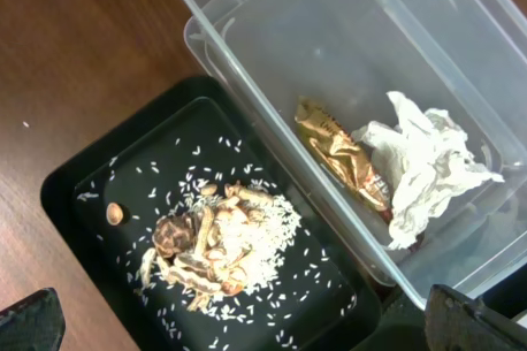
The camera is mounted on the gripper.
from the fingertips, is the shallow black tray at (191, 120) under 0.13 metres away
Nope
From the fingertips, how far forward (along the gripper axis) is the foil wrapper at (329, 143)?
About 0.241 metres
Teleop check — nudging the hand 0.1 metres forward, would it still be short of the white tissue at (421, 157)?
Yep
Which way to the foil wrapper at (329, 143) from the tool tip, left or right?
Right
How far to the side of the end effector does the white tissue at (421, 157) lie?
Right: 0.146 metres
